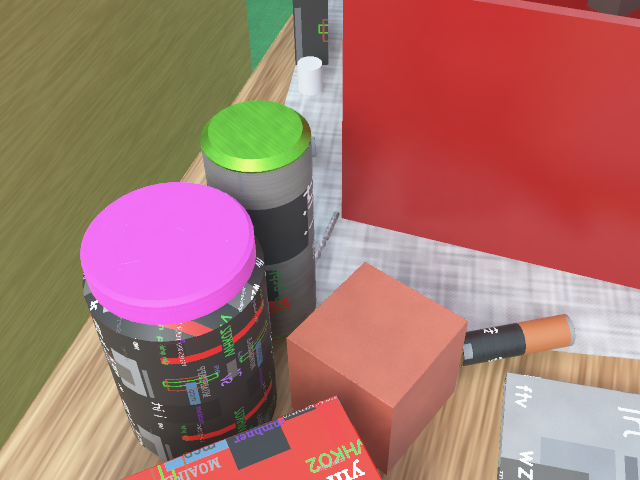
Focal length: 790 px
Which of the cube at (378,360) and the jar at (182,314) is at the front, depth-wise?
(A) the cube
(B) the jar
(B) the jar
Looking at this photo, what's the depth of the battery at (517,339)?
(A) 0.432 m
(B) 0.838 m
(A) 0.432 m
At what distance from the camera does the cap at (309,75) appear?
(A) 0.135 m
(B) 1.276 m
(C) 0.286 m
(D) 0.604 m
(D) 0.604 m
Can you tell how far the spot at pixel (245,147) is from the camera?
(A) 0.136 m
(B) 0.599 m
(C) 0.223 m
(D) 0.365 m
(D) 0.365 m
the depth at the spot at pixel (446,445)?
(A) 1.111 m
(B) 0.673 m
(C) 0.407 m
(C) 0.407 m
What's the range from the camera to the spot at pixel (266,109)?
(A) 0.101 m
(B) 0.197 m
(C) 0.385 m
(C) 0.385 m
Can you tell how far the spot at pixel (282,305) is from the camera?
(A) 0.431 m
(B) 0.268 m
(A) 0.431 m
